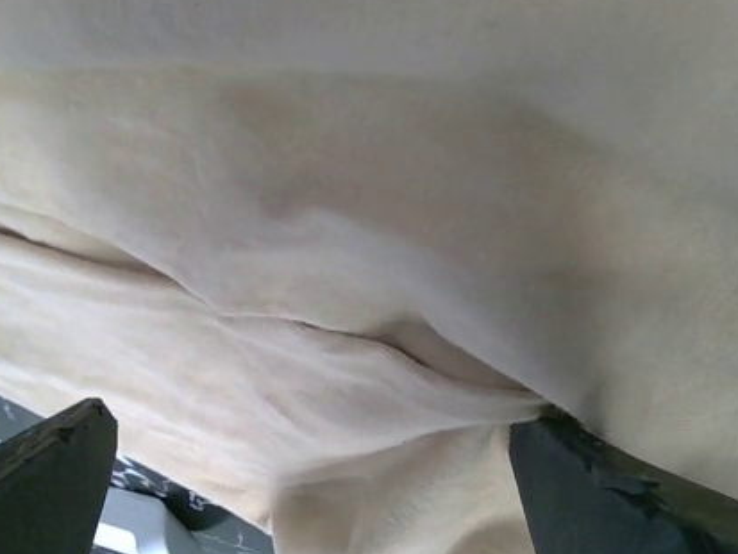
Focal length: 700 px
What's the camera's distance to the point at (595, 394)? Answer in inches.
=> 5.1
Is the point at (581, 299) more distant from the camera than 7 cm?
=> yes
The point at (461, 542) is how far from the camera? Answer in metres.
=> 0.179
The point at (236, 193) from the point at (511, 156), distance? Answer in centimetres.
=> 5.4
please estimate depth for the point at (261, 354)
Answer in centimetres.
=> 16.5
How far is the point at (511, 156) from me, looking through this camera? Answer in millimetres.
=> 111
